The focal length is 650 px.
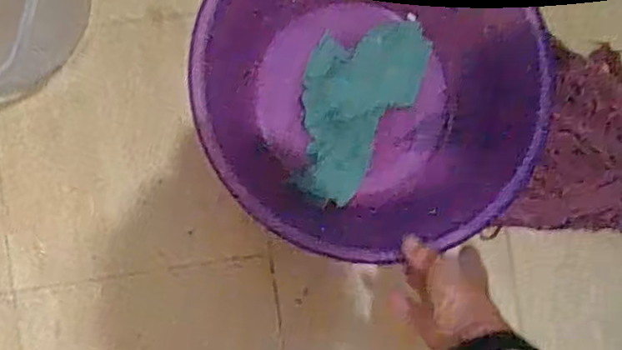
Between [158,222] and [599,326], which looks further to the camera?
[599,326]

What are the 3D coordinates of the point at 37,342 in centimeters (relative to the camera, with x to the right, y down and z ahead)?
(-31.8, 19.5, 75.3)

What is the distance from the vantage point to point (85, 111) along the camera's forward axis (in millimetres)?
763

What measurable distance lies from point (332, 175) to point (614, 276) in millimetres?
406

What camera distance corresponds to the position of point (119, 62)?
0.76 meters

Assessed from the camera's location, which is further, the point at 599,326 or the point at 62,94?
the point at 599,326

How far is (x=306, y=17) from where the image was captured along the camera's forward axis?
762mm

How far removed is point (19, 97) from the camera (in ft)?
2.48

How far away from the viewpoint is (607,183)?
0.79 metres

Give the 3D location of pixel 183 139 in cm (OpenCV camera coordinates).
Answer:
(-15.0, -4.2, 76.7)

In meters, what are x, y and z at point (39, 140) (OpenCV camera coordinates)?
(-0.317, -0.040, 0.758)

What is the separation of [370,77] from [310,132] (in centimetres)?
9.9

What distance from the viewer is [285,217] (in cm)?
78.0

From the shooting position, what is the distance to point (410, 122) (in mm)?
799

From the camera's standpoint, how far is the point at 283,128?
30.69 inches

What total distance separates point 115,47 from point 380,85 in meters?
0.32

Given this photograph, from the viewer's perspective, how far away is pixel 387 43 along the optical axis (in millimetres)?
779

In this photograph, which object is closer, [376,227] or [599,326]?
[376,227]

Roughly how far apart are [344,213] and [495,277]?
0.23 metres

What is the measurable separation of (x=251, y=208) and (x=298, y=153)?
87 mm

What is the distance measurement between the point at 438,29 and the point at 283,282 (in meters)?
0.37
